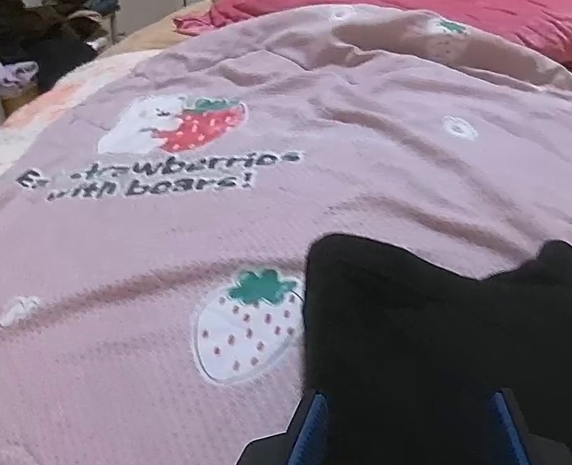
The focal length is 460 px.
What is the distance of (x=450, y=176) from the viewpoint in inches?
13.01

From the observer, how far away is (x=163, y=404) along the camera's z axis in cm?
19.9

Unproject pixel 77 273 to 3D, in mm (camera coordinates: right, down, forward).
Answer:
(-136, 21, 271)

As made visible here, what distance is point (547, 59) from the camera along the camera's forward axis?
1.856ft

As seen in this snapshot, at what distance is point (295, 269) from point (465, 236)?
11.3cm

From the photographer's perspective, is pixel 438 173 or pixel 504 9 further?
pixel 504 9

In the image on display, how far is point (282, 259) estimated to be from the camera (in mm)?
267

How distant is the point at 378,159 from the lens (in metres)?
0.355

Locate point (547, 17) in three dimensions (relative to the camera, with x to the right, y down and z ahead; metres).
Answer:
(0.397, -0.375, 0.600)

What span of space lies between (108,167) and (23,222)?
0.304 feet

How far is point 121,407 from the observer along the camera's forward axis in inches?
7.80

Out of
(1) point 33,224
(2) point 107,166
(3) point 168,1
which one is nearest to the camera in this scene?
(1) point 33,224

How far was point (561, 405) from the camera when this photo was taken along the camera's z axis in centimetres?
16.6

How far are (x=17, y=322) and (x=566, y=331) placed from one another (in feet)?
1.036

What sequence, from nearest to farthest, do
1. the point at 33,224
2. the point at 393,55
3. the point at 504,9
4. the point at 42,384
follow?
the point at 42,384
the point at 33,224
the point at 393,55
the point at 504,9

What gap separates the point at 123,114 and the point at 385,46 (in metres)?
0.320

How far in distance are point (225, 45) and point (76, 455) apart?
50.8 cm

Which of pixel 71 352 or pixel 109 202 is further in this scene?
pixel 109 202

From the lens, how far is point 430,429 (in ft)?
0.517

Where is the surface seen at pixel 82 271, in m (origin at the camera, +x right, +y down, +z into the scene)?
(-0.133, 0.021, 0.272)

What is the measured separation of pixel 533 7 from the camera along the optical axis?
0.614 metres

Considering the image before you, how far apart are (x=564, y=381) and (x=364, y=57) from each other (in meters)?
0.448

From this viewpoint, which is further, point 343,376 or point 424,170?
point 424,170
